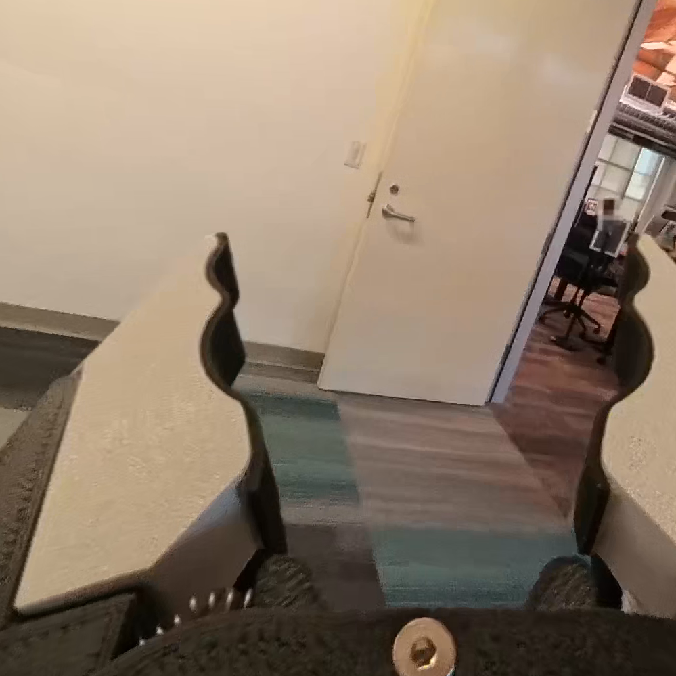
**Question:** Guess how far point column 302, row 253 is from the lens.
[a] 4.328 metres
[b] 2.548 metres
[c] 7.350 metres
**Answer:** [b]

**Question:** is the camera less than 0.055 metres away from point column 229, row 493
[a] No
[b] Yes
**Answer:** [a]

